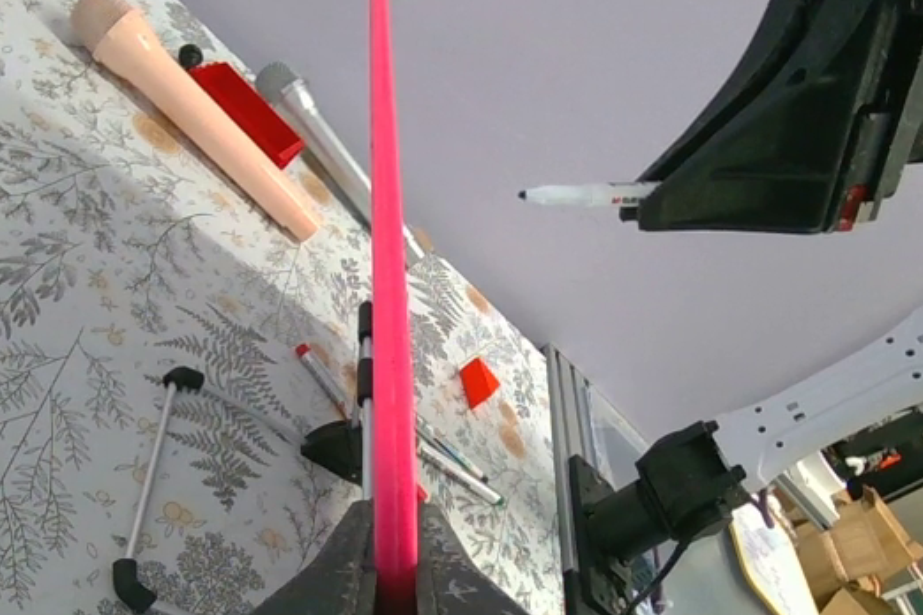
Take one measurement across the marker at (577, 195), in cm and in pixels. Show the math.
Physical size ~ 5.6 cm
Opposite edges: (520, 198), (651, 193)
Apparent size = sqrt((651 - 520)**2 + (198 - 193)**2) = 131 px
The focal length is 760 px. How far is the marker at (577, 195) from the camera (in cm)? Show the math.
Distance = focal length * physical size / apparent size = 760 * 5.6 / 131 = 32.5 cm
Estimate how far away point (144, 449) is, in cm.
39.5
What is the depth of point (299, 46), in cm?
78.3
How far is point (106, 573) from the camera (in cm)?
33.8
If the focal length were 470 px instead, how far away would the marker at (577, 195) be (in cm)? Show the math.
Distance = focal length * physical size / apparent size = 470 * 5.6 / 131 = 20.1 cm
